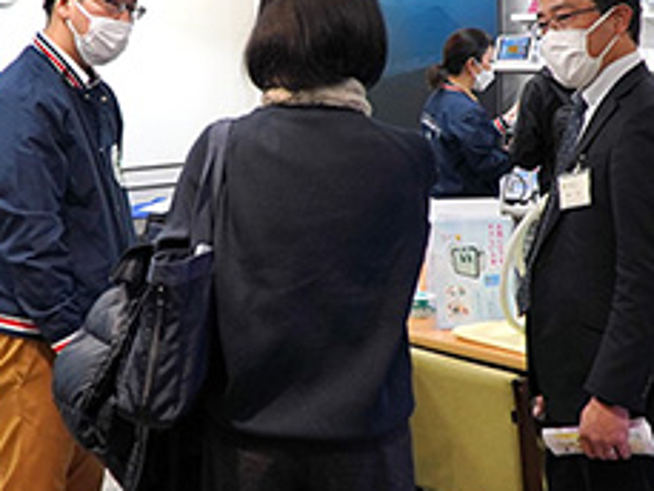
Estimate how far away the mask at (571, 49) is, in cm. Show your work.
Edge pixels: (603, 16), (563, 87)
Physical size: about 16.0 cm
Size in the image = sqrt((603 - 563)^2 + (87 - 16)^2) = 81 px
Focal length: about 1370 px
Distance from the camera = focal length * physical size / size in the image = 1370 * 16.0 / 81 = 270.6 cm
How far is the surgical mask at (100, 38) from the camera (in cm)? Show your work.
Edge pixels: (73, 37), (131, 37)
Physical size: about 12.5 cm
Size in the image = 131 - 73 = 58 px
Distance from the camera = focal length * physical size / size in the image = 1370 * 12.5 / 58 = 295.3 cm
